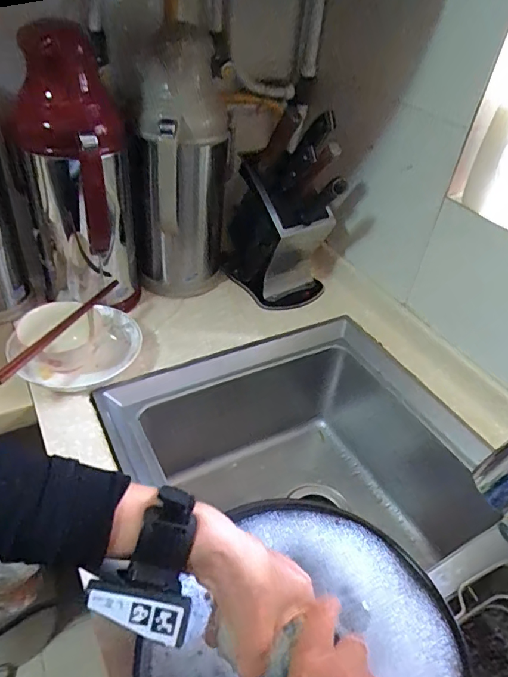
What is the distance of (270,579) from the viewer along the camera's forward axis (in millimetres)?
334

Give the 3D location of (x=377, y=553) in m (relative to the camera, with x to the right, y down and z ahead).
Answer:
(0.121, 0.211, 0.464)

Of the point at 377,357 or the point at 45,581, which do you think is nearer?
the point at 377,357

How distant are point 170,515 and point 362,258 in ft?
2.268

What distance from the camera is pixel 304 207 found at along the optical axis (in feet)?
2.550

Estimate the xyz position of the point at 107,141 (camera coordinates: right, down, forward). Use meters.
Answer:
(-0.195, -0.262, 0.629)

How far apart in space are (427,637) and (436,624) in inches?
0.62

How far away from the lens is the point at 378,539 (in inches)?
18.76

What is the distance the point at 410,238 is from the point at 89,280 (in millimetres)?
562

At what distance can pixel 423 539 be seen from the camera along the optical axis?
76.6 cm

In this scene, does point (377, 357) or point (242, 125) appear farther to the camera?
point (242, 125)

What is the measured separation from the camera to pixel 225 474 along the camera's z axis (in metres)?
0.832

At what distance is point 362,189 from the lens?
864mm

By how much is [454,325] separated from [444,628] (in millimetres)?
524

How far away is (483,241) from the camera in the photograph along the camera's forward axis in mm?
738

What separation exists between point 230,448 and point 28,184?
0.551 metres

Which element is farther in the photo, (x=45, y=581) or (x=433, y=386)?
(x=45, y=581)

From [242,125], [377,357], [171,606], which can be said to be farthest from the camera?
[242,125]

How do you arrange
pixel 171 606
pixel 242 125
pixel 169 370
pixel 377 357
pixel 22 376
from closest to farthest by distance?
pixel 171 606 → pixel 22 376 → pixel 169 370 → pixel 377 357 → pixel 242 125

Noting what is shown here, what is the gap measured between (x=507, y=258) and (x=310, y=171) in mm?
337

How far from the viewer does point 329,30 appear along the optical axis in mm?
854

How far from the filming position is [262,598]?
0.324 m

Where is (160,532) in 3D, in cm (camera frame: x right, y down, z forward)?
(-6.2, 12.8, 31.2)
